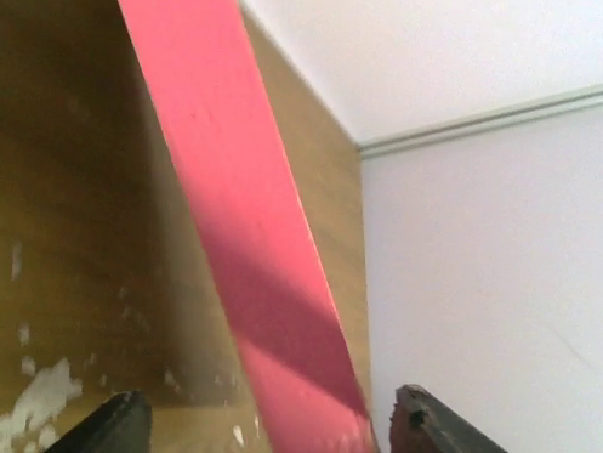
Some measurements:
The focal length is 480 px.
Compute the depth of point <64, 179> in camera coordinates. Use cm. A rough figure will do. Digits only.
31
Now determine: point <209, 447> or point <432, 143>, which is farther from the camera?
point <432, 143>
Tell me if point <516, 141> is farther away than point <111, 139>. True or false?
True.
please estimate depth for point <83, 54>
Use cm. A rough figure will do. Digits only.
34
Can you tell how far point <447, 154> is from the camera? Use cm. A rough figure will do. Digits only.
93
